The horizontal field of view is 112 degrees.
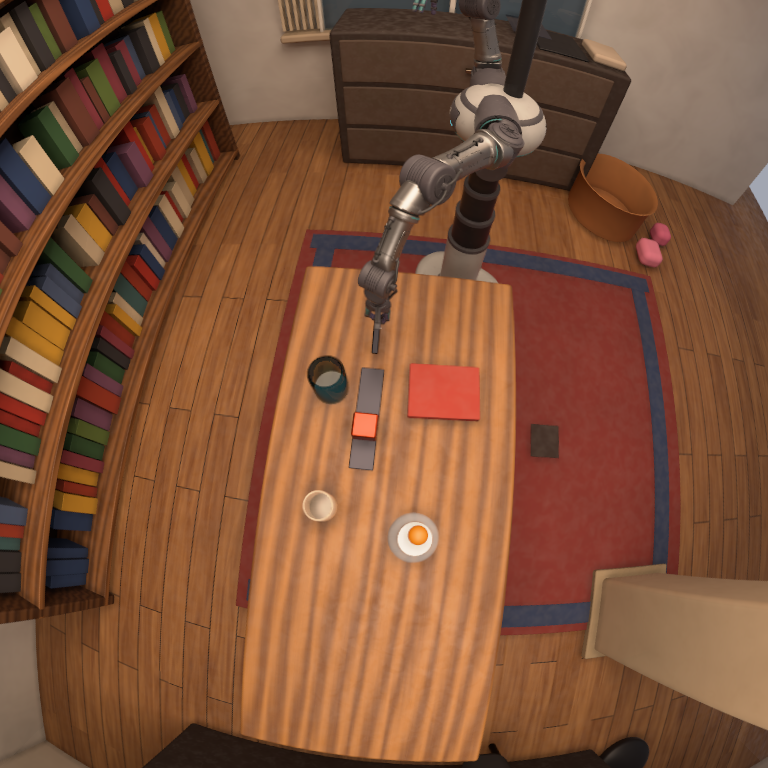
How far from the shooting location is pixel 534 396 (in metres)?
1.739

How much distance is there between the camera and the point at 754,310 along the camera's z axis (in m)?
1.961

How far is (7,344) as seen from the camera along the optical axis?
94.2 cm

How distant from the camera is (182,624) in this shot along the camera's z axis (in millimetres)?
1402

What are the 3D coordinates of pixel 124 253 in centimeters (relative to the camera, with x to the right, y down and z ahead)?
(-116.5, -58.6, 143.6)

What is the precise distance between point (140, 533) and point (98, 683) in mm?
962

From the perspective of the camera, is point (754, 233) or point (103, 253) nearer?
point (103, 253)

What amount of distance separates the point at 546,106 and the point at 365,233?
4.201 ft

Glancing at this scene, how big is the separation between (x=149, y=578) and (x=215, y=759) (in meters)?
0.893

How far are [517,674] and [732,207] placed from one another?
13.173ft

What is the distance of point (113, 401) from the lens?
63.45 inches

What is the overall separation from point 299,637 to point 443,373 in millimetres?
747

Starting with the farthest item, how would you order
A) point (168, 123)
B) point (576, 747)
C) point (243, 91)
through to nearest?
point (243, 91), point (168, 123), point (576, 747)

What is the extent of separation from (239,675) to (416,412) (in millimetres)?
1471

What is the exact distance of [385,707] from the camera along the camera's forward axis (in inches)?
28.55

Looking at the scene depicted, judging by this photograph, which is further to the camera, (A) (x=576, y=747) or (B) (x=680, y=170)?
(B) (x=680, y=170)

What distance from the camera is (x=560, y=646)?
1.366m

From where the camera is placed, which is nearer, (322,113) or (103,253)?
(103,253)

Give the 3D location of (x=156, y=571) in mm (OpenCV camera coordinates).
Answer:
(-1062, 875, 1482)

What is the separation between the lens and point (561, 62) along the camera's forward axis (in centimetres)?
138.1

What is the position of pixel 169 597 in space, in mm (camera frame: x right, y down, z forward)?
(-988, 984, 1443)

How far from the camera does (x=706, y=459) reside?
5.342ft

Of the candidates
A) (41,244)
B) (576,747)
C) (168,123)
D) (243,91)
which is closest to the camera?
(41,244)
